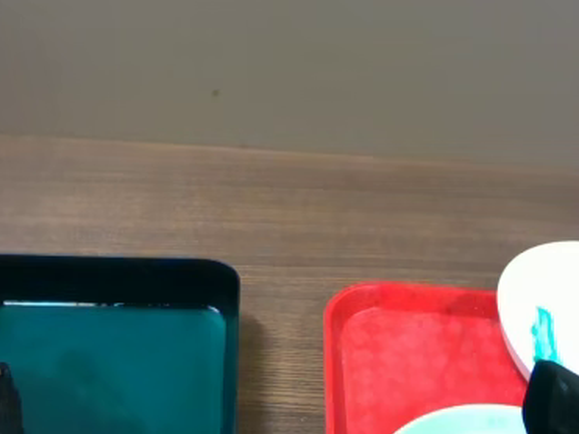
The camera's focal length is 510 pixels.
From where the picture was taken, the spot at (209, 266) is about 34.4 cm away.
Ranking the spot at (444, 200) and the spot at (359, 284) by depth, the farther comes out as the spot at (444, 200).
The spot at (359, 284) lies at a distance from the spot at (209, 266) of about 10.9 cm.
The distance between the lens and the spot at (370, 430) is 28.5 cm.
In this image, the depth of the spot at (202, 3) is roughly 53.2 cm.
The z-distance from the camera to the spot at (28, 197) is 47.9 cm.
